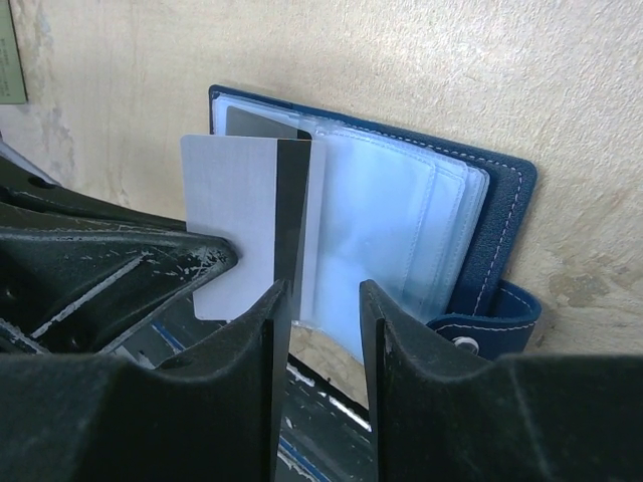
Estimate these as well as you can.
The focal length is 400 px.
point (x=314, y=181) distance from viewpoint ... 163 millimeters
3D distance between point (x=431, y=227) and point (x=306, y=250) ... 60 millimeters
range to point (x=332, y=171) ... 159 millimeters
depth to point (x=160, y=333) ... 332 millimeters
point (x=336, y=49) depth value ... 154 millimeters
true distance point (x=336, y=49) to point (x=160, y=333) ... 275 millimeters
